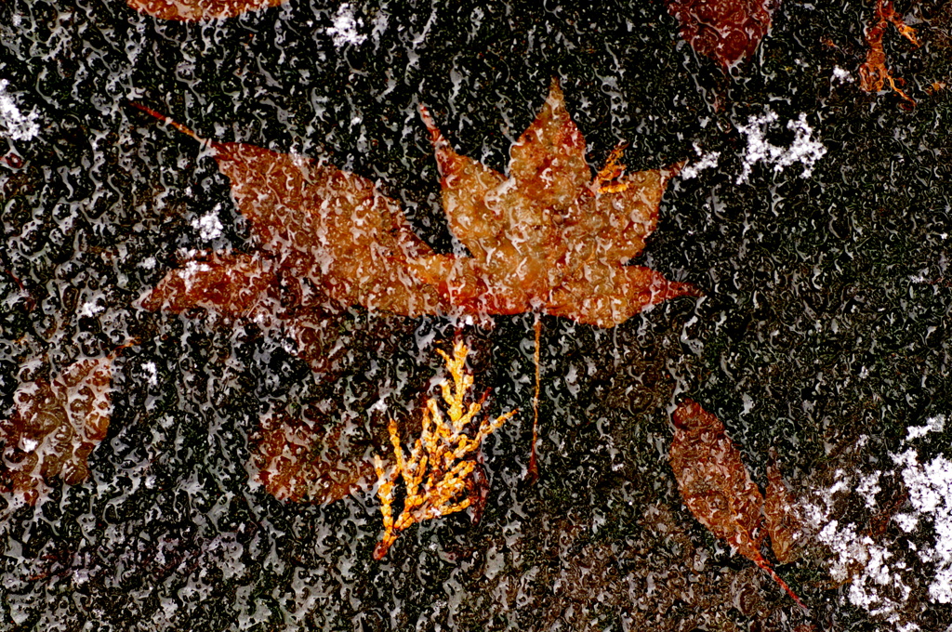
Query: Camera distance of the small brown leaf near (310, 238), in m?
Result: 0.193 m
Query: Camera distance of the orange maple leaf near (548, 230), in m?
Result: 0.195 m
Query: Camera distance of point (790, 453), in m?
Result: 0.202 m
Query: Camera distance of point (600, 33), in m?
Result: 0.200 m
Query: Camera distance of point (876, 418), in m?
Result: 0.204 m
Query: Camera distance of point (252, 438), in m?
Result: 0.192 m
